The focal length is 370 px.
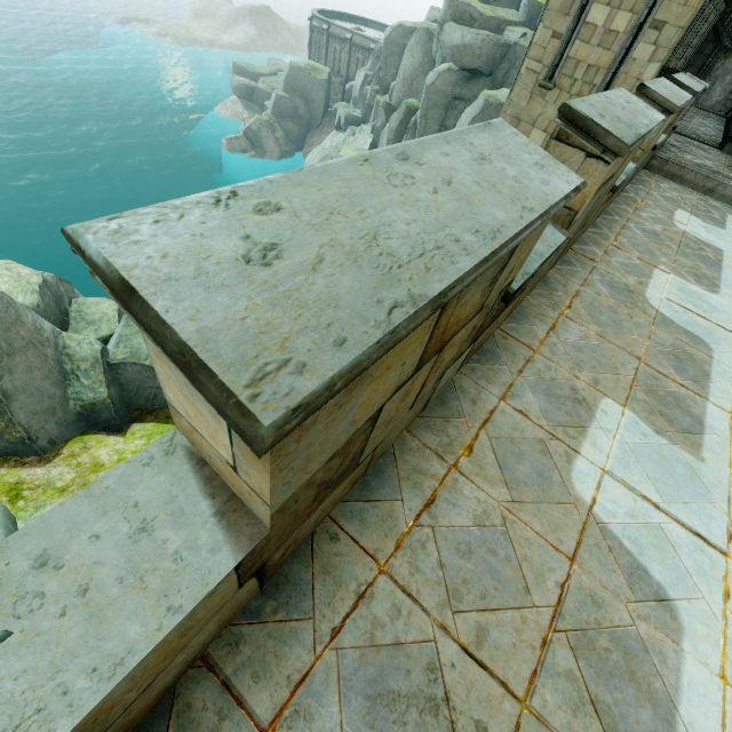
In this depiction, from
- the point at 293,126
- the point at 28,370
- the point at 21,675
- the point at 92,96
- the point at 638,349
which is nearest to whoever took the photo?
the point at 21,675

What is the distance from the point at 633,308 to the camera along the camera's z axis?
4.90 m

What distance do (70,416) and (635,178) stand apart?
17.9m

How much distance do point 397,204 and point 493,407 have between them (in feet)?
7.93

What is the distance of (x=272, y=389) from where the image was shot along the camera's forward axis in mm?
753

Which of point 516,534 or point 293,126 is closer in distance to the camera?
point 516,534

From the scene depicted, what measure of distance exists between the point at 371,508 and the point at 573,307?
3.75 metres

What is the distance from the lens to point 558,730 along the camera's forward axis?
1903 mm

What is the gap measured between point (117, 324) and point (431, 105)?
2378 cm

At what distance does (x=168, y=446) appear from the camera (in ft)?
4.83

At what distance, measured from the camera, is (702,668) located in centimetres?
222

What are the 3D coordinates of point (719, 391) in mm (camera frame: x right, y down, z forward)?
(3948, 287, 4082)

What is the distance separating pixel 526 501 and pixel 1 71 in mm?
85949

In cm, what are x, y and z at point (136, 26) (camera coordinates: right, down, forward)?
(-4167, -6162, 6650)

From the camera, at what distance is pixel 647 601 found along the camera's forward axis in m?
2.45

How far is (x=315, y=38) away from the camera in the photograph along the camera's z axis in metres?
46.5

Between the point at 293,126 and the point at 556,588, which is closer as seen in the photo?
the point at 556,588

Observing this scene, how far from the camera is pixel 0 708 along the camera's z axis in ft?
3.21

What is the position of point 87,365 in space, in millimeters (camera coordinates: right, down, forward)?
(-9868, -20, 12969)

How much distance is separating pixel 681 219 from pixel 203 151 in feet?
182

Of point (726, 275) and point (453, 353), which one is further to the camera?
point (726, 275)

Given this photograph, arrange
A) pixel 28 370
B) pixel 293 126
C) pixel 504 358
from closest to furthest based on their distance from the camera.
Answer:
1. pixel 504 358
2. pixel 28 370
3. pixel 293 126

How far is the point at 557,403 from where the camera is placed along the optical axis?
11.4ft
